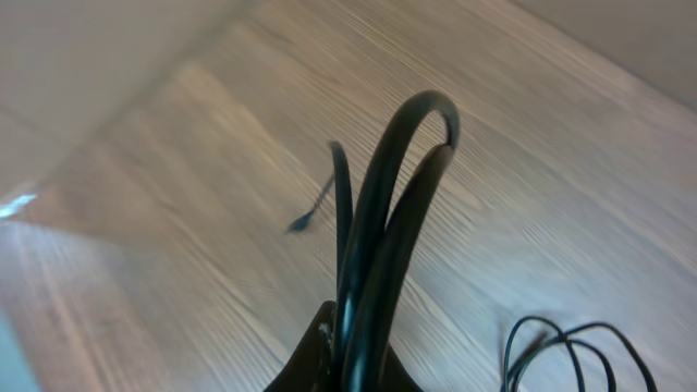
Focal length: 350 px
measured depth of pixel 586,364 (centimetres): 35.7
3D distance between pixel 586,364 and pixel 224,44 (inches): 24.7
